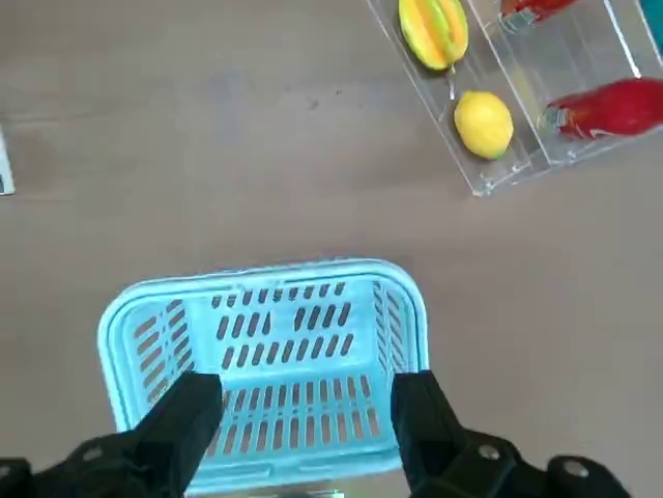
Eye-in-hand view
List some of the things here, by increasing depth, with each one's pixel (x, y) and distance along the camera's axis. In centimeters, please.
red bottle: [628, 107], 34.0 cm
yellow lemon: [483, 121], 48.1 cm
clear plastic tray: [592, 44], 52.2 cm
light blue plastic basket: [307, 357], 59.0 cm

